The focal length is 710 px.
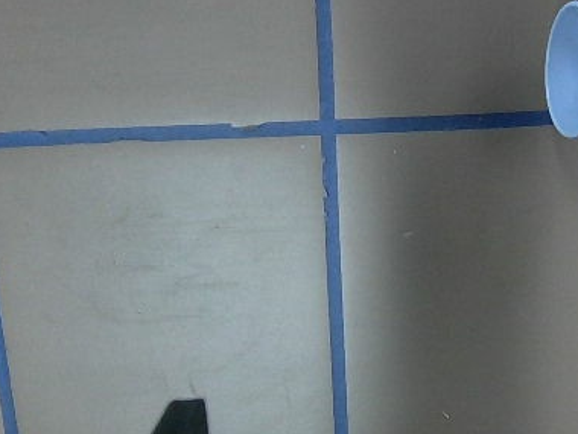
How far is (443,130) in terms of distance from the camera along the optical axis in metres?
0.460

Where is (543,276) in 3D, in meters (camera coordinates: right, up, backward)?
(0.173, -0.040, -0.468)

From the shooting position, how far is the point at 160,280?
0.504 m

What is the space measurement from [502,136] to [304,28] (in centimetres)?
14.5

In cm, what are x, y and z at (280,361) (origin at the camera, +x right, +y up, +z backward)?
(-0.6, -10.2, -50.4)

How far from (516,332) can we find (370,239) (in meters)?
0.121

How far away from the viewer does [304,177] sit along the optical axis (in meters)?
0.478

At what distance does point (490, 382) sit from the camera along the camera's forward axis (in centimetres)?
48.7

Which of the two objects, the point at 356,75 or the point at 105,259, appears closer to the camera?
the point at 356,75

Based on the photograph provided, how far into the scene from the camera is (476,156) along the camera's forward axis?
46.0 cm

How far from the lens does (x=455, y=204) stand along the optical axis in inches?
18.40

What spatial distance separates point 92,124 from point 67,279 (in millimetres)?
110

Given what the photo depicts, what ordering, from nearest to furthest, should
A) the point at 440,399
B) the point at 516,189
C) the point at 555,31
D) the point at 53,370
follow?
the point at 555,31
the point at 516,189
the point at 440,399
the point at 53,370

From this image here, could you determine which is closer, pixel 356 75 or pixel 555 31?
pixel 555 31

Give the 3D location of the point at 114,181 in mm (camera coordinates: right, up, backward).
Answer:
(-116, 23, -495)

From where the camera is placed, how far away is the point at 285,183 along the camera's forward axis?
0.480 m

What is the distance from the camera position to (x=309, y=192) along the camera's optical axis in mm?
479

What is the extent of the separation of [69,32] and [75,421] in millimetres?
272

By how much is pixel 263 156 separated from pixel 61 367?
8.36 inches

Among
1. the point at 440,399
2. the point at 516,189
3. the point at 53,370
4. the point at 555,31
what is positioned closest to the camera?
the point at 555,31

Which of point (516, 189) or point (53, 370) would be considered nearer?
point (516, 189)

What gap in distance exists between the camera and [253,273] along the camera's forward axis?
49.4cm

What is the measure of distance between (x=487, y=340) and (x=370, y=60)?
206 mm
